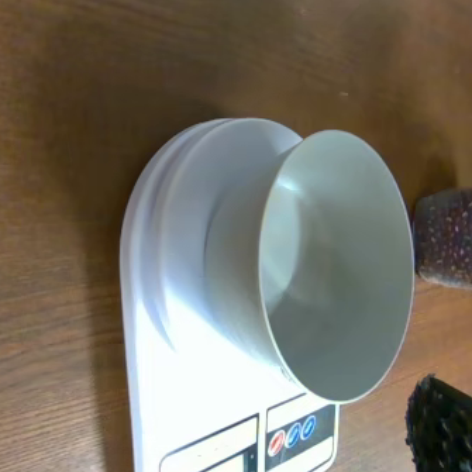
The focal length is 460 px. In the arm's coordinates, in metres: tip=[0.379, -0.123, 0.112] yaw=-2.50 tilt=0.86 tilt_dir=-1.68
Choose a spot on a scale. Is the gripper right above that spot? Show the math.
Scale: at (231, 429)
Where the gripper would land: (16, 345)
Gap right in the image ≈ 0.108 m
Gap up in the image ≈ -0.047 m
Image right, in the arm's axes = (cos(yaw), sin(yaw)) = (cos(-2.50), sin(-2.50)) = (-0.801, -0.598)
Image up, in the arm's axes = (-sin(yaw), cos(yaw)) = (0.598, -0.801)
Move = gap right × image right + gap up × image up = 0.108 × (-0.801, -0.598) + (-0.047) × (0.598, -0.801) = (-0.115, -0.027) m
Target = tip + move = (0.379, -0.123) + (-0.115, -0.027) = (0.264, -0.150) m
Length of the move = √((-0.115)² + (-0.027)²) = 0.118 m
Lined up (within 0.02 m)? 0.118 ≥ 0.02, so no
